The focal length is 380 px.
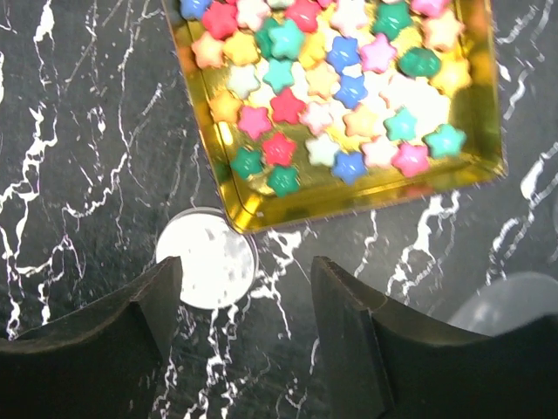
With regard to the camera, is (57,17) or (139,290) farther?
(57,17)

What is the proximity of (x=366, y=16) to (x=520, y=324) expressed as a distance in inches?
9.94

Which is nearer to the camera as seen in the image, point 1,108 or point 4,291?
point 1,108

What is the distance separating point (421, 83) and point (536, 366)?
238 mm

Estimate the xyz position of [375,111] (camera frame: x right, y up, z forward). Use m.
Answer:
(0.063, 0.064, 0.254)

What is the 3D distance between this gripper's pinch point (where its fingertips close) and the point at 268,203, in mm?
134

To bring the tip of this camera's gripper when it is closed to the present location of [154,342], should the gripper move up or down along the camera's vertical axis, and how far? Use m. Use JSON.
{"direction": "down", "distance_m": 0.018}

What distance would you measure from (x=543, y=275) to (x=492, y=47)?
0.566 ft

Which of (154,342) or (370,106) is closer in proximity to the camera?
(154,342)

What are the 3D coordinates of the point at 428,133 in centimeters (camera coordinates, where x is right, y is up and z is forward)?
(9.8, 4.9, 25.6)

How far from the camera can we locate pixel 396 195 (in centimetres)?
25.5

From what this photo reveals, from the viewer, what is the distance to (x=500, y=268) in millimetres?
290

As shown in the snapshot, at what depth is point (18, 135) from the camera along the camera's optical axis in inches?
11.78

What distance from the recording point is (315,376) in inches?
13.08

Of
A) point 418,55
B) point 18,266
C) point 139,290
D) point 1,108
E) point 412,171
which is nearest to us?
point 139,290

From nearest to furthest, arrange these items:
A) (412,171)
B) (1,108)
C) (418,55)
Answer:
(418,55), (412,171), (1,108)

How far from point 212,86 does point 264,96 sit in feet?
0.122

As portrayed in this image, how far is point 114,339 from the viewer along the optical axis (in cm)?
7.5

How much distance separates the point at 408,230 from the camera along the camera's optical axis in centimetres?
28.9

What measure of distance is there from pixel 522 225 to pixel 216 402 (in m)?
0.298

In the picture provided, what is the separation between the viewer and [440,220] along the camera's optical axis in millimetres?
285

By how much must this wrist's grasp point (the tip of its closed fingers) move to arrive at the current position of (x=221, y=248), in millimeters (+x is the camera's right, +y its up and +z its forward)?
(-32, -10, 148)

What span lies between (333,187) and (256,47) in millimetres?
109

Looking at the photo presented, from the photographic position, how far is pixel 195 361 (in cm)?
34.2

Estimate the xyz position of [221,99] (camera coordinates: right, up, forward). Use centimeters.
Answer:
(-4.0, 7.6, 25.9)

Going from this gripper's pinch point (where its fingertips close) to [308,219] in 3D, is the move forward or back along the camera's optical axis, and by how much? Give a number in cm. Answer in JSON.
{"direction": "forward", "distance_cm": 10.1}

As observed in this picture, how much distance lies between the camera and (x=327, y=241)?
0.297m
